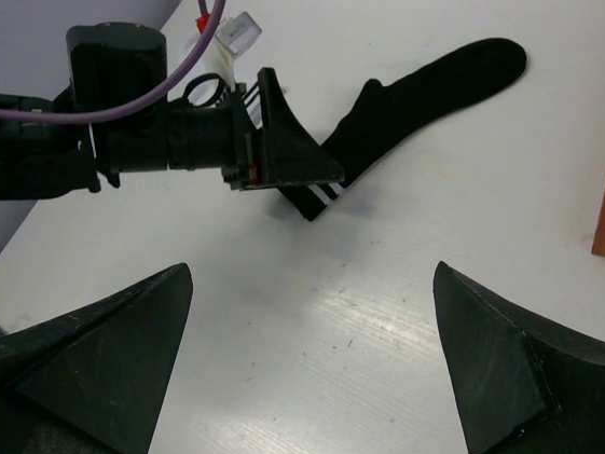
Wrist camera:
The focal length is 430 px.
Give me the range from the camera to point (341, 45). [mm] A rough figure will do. 580 mm.
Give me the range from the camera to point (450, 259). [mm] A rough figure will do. 381 mm.
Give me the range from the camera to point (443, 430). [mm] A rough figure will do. 325 mm.
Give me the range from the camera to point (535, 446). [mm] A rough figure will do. 74 mm.
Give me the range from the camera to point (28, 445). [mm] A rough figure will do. 73 mm.
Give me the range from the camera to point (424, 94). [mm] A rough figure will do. 470 mm.
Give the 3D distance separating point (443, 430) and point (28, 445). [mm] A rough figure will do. 320 mm
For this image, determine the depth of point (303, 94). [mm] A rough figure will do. 570 mm.
